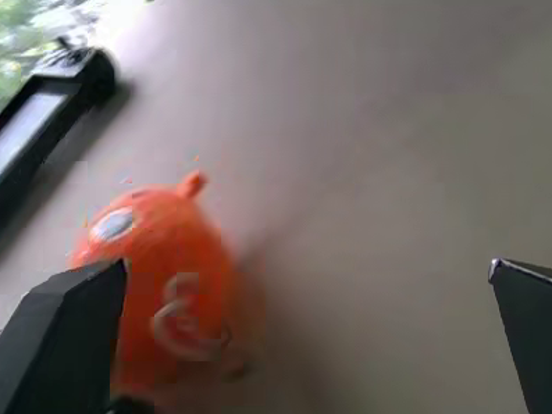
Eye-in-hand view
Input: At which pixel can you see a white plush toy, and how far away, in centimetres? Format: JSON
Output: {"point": null, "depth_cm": null}
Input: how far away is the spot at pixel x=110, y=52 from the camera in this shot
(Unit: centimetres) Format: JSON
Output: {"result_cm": 44.7}
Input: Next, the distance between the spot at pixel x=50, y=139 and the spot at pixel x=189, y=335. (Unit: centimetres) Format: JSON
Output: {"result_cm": 27.1}
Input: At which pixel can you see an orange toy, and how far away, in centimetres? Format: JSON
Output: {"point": [163, 284], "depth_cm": 16.7}
